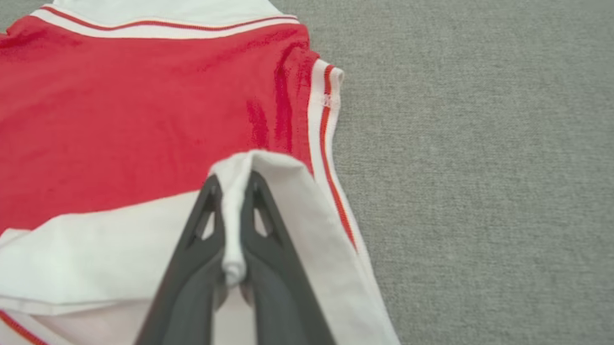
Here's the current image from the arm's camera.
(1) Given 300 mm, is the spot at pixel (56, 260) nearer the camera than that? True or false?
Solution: True.
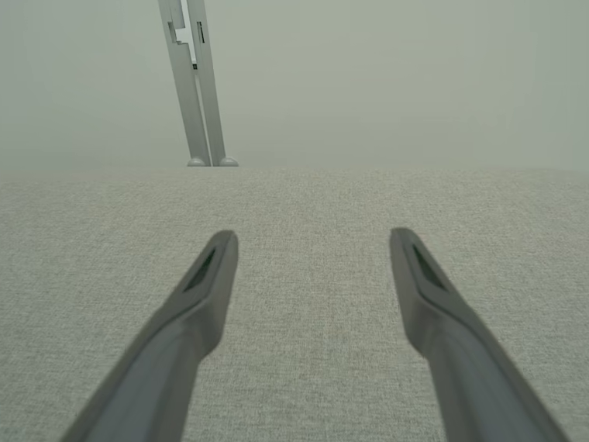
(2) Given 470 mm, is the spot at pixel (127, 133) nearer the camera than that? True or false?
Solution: False.
